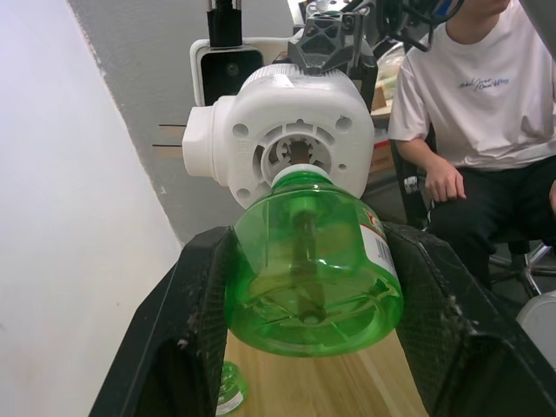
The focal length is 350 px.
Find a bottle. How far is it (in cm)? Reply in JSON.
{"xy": [314, 284], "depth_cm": 7.5}
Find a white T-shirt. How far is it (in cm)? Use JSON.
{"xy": [485, 93], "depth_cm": 91.3}
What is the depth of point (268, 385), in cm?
33.4
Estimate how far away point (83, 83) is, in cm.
56.7
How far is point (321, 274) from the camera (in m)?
0.07
